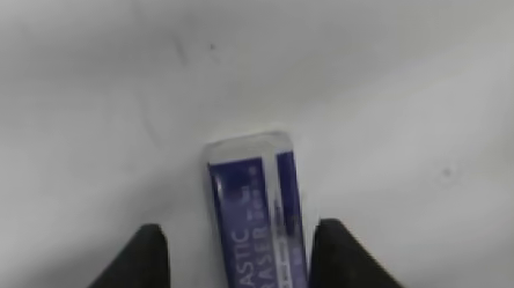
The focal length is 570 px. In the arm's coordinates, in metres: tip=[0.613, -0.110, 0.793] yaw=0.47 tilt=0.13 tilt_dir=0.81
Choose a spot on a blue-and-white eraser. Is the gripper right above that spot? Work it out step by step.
Blue-and-white eraser: at (256, 234)
Going straight down, the gripper lands at: (237, 244)
Error right in the picture ≈ 0.004 m
Error up in the picture ≈ 0.002 m
Picture right, in the arm's axes = (cos(yaw), sin(yaw)) = (cos(0.47), sin(0.47)) = (0.892, 0.453)
Picture up, in the arm's axes = (-sin(yaw), cos(yaw)) = (-0.453, 0.892)
Move = error right × picture right + error up × picture up = 0.004 × (0.892, 0.453) + 0.002 × (-0.453, 0.892) = (0.003, 0.004) m
Target = tip + move = (0.613, -0.110) + (0.003, 0.004) = (0.616, -0.106) m
Distance to move = √(0.003² + 0.004²) = 0.005 m
Lined up (within 0.02 m)? 0.005 < 0.02, so yes
